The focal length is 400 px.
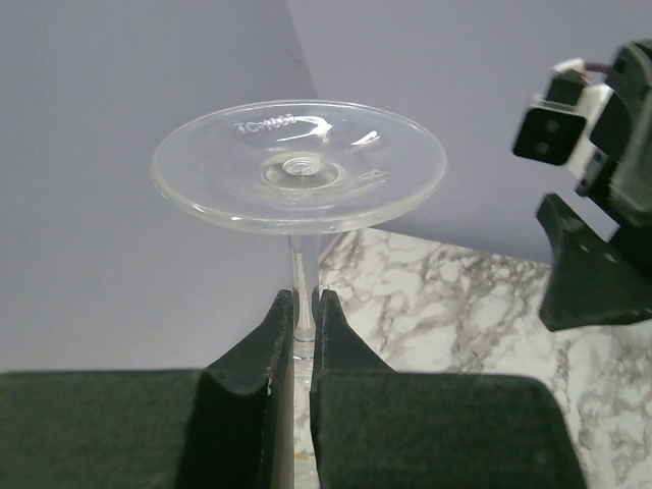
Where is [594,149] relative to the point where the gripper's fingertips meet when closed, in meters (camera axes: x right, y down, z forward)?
(0.181, -0.085, 0.111)

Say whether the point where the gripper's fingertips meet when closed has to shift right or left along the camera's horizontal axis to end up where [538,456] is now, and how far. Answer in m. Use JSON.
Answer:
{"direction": "right", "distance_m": 0.022}

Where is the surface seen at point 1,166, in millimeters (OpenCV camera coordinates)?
(-356, -90, 429)

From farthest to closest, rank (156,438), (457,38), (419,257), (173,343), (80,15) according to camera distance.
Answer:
(419,257)
(173,343)
(457,38)
(80,15)
(156,438)

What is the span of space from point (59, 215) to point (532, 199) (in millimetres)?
733

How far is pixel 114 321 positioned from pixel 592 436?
669 millimetres

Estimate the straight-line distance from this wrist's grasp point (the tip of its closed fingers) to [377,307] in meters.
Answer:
0.639

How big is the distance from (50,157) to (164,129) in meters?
0.155

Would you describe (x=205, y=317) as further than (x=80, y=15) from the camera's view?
Yes

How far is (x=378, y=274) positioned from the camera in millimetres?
838

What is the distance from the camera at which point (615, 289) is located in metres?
0.221

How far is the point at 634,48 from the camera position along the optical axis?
8.09 inches

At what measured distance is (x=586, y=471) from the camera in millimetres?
490

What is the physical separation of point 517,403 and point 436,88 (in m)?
0.714

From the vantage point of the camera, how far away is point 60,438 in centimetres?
3.1

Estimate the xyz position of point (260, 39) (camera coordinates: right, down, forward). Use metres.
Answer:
(-0.118, -0.359, 0.677)

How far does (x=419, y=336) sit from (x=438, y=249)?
223 millimetres

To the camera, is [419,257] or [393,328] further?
[419,257]

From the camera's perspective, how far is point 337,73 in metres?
0.753

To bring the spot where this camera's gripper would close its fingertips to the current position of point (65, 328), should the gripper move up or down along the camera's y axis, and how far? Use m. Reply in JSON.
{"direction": "down", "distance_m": 0.085}

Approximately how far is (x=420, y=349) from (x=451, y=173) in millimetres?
340

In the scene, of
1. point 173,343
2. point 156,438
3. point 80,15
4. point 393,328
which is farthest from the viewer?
point 393,328

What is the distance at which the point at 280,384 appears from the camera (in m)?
0.073

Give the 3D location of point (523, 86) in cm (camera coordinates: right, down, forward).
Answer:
(28.9, -24.4, 59.0)

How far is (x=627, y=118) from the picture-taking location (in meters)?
0.225

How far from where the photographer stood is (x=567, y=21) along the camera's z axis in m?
0.504

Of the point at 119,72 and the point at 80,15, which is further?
the point at 119,72
